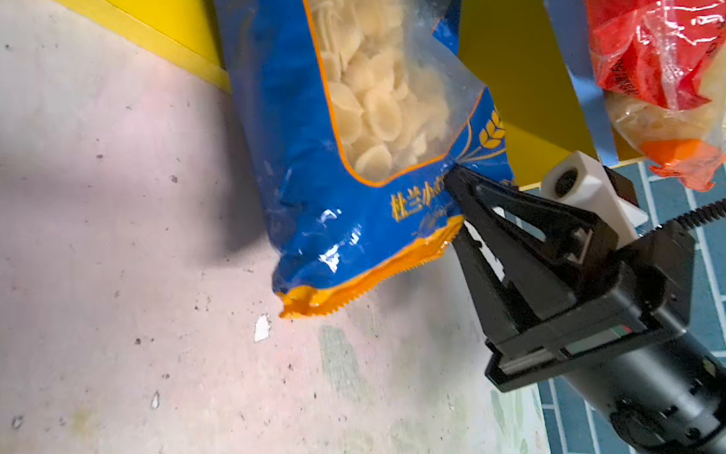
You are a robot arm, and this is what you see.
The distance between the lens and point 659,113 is 24.4 cm.
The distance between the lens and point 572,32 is 20.6 cm.
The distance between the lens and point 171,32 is 16.9 cm.
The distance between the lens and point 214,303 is 17.8 cm.
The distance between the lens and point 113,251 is 14.4 cm.
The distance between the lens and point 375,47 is 19.3 cm.
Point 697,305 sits 62.1 cm from the camera.
